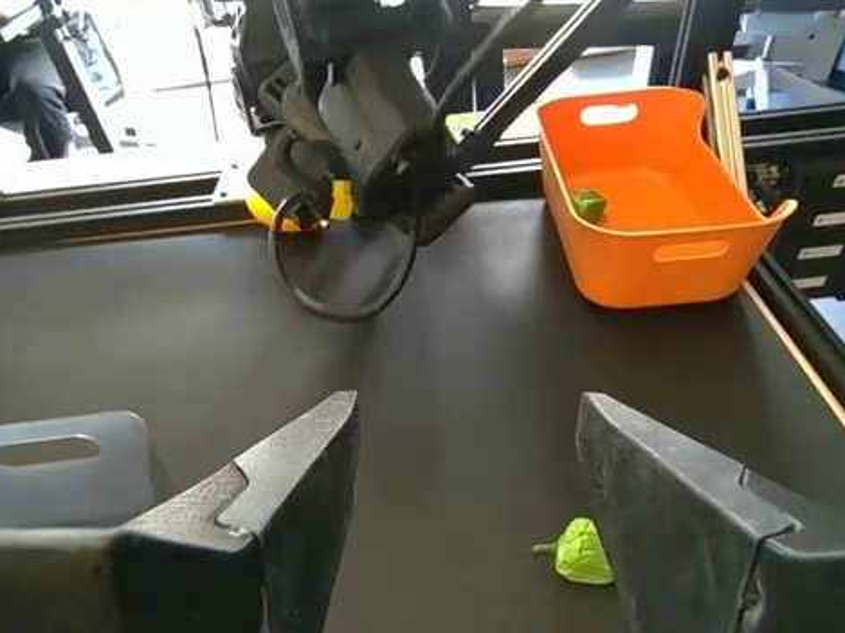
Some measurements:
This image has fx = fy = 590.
Along the tool's pointing axis, how far past the tip is the orange basket at (x=678, y=238)?
around 10.3 inches
What side-to-side motion aligns the claw with the orange basket at (x=678, y=238)?
right: 5.9 inches
